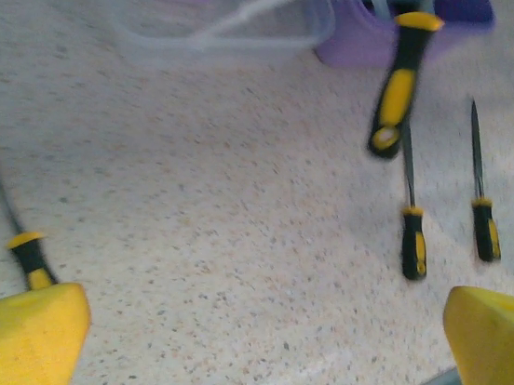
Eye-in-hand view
Scanning the photo from the right edge inward, does the yellow-and-black-handled screwdriver seen at column 486, row 231 show up earlier than the yellow-black screwdriver seen at column 24, row 246?
A: yes B: no
Answer: A
Tapping the yellow-black screwdriver seen at column 24, row 246 on its left side as the camera sees it: will that move the yellow-black screwdriver seen at column 24, row 246 away from the yellow-and-black-handled screwdriver seen at column 486, row 231?
A: no B: yes
Answer: A
